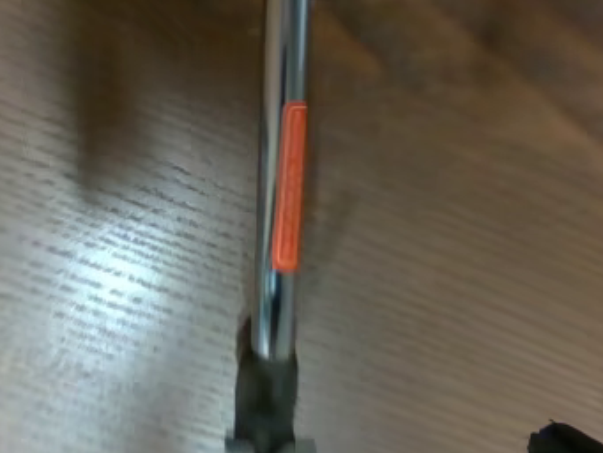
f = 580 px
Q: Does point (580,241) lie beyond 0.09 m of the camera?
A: Yes.
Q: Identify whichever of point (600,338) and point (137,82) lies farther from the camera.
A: Point (600,338).
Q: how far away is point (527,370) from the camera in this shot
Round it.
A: 0.18 m.
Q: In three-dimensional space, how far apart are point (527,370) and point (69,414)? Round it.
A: 0.14 m.
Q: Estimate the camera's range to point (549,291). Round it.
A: 0.17 m.
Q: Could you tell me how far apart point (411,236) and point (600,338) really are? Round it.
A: 0.07 m.
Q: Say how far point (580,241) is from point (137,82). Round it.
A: 0.12 m.
